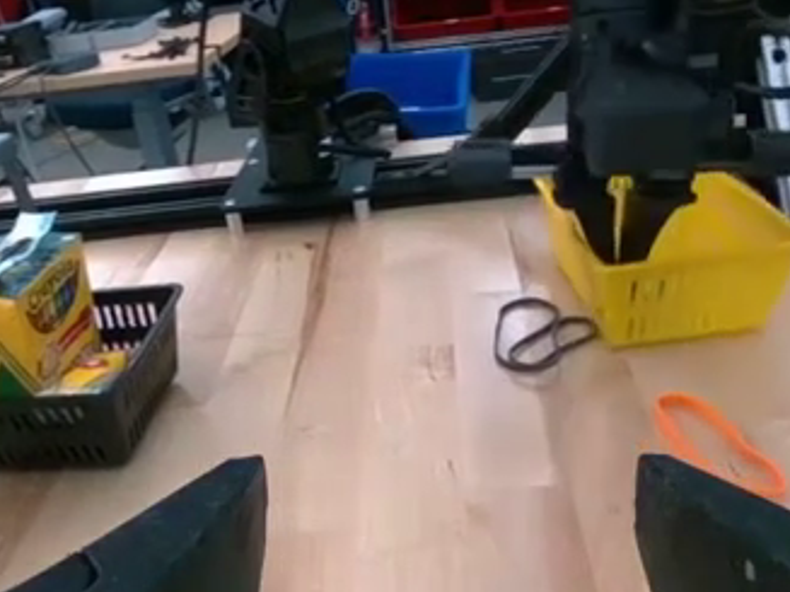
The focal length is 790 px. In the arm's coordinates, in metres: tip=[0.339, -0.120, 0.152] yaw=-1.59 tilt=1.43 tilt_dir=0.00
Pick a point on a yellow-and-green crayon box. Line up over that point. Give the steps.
Yellow-and-green crayon box: pixel (27, 300)
Spot straight below the gripper: below the image
Offset right in the image ≈ -0.186 m
Offset up in the image ≈ 0.244 m
Image right, in the arm's axes = (cos(yaw), sin(yaw)) = (cos(-1.59), sin(-1.59)) = (-0.019, -1.000)
Image up, in the arm's axes = (-sin(yaw), cos(yaw)) = (1.000, -0.019)
Move = offset right × image right + offset up × image up = -0.186 × (-0.019, -1.000) + 0.244 × (1.000, -0.019) = (0.248, 0.181) m
Target = tip + move = (0.339, -0.120) + (0.248, 0.181) = (0.587, 0.061) m
Length of the move = √(0.248² + 0.181²) = 0.307 m
Lined up already (within 0.02 m)? 0.307 ≥ 0.02, so no
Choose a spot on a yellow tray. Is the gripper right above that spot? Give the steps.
Yellow tray: pixel (704, 288)
Spot straight below the gripper: below the image
Offset right in the image ≈ 0.141 m
Offset up in the image ≈ 0.286 m
Image right, in the arm's axes = (cos(yaw), sin(yaw)) = (cos(-1.59), sin(-1.59)) = (-0.019, -1.000)
Image up, in the arm's axes = (-sin(yaw), cos(yaw)) = (1.000, -0.019)
Move = offset right × image right + offset up × image up = 0.141 × (-0.019, -1.000) + 0.286 × (1.000, -0.019) = (0.283, -0.146) m
Target = tip + move = (0.339, -0.120) + (0.283, -0.146) = (0.622, -0.266) m
Length of the move = √(0.283² + (-0.146)²) = 0.318 m
Lined up (within 0.02 m)? 0.318 ≥ 0.02, so no
